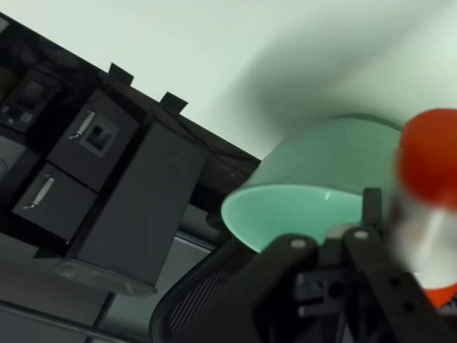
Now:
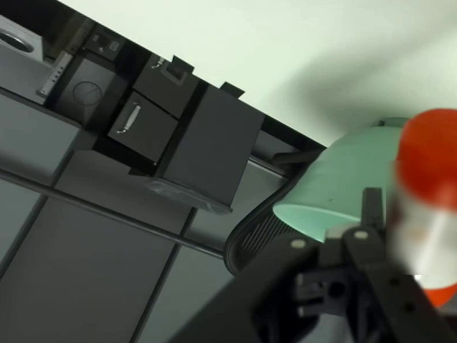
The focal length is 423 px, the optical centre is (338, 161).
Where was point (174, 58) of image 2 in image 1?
[112, 66]
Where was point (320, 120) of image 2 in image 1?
[263, 127]
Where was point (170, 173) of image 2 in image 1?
[85, 252]
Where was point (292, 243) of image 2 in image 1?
on the gripper
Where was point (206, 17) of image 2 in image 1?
[154, 7]
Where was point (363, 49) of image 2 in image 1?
[314, 31]
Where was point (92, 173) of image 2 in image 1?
out of view
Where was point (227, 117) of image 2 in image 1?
[153, 189]
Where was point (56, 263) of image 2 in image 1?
out of view
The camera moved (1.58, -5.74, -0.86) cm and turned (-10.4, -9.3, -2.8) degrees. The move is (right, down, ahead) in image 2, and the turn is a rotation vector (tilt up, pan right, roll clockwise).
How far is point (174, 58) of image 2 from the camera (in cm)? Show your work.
In image 1: (112, 66)
Lens distortion: small
Corrected for the turn = (112, 66) rotated by (10.4, 9.3, 2.8) degrees = (190, -19)
Disparity in y = -19 − 58 = -77 px
Pixels from centre = -19 − 161 = -180 px
Depth = (focal length × move down − pixels from centre × move ahead) ÷ disparity = (423 × (-5.74) − (-180) × (-0.86)) ÷ (-77) = (-2428.02 − 154.8) ÷ (-77) = -2582.82 ÷ (-77) = 33.5 cm
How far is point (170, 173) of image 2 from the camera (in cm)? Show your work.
In image 1: (85, 252)
Lens distortion: small
Corrected for the turn = (85, 252) rotated by (10.4, 9.3, 2.8) degrees = (172, 160)
Disparity in y = 160 − 173 = -13 px
Pixels from centre = 160 − 161 = -1 px
Depth = (focal length × move down − pixels from centre × move ahead) ÷ disparity = (423 × (-5.74) − (-1) × (-0.86)) ÷ (-13) = (-2428.02 − 0.86) ÷ (-13) = -2428.88 ÷ (-13) = 186.8 cm
